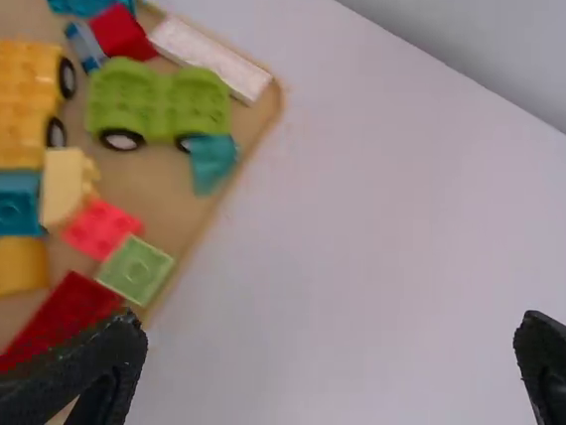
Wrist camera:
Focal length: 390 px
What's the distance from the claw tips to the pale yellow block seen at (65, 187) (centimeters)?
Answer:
20.8
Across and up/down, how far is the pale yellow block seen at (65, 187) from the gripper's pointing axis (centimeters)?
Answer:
15.5 to the left, then 2.5 down
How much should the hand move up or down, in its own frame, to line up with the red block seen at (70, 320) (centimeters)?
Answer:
8.5 down
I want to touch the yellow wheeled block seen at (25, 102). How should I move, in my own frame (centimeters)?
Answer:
19.2 to the left, then 1.6 up, then 17.4 forward
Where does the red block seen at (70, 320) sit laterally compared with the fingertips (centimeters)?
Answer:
14.2 to the left
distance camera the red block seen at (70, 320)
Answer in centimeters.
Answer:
21.2
